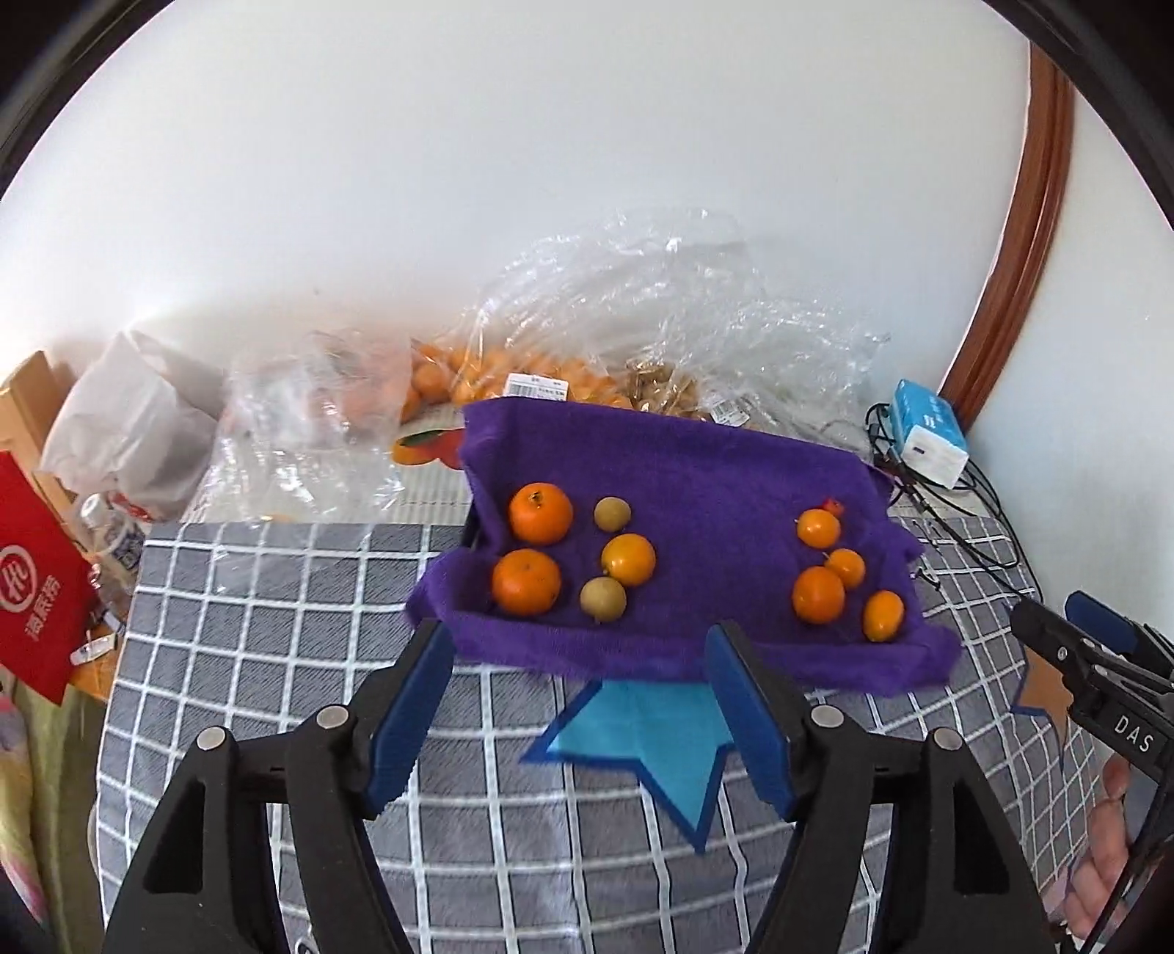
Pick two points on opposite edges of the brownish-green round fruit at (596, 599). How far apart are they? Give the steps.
True span ~ 2.7 cm
Endpoints: (580, 599), (626, 599)
Apparent span = 626 - 580 = 46 px
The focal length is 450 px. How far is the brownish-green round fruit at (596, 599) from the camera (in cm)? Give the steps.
Distance from the camera = focal length * true span / apparent span = 450 * 2.7 / 46 = 26.4 cm
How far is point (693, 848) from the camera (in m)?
0.171
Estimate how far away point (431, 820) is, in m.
0.171
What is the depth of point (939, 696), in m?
0.227
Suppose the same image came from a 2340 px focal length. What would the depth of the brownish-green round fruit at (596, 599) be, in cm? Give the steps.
Distance from the camera = focal length * true span / apparent span = 2340 * 2.7 / 46 = 137.3 cm
